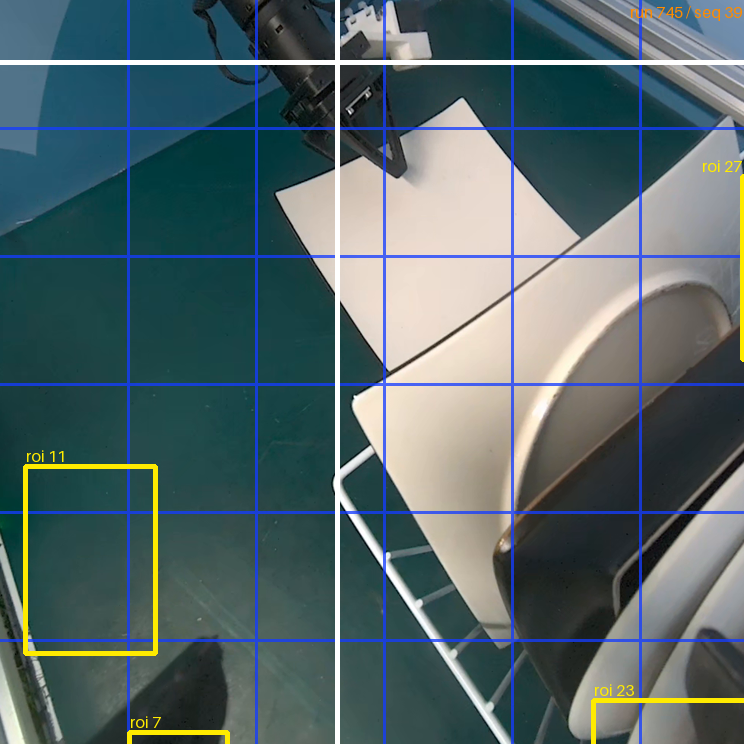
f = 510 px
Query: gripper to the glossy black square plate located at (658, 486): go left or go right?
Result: right
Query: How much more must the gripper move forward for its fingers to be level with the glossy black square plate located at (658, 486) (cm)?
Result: about 8.0 centimeters
